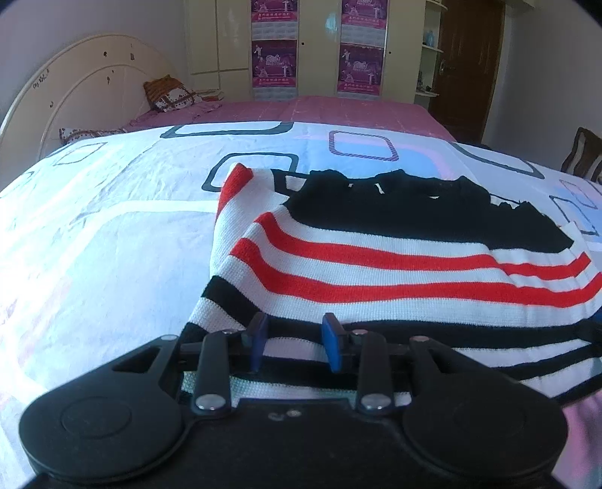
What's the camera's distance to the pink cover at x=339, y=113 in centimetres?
approximately 139.1 centimeters
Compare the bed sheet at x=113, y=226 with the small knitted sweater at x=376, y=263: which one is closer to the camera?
the small knitted sweater
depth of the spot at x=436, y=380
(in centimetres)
approximately 6.4 centimeters
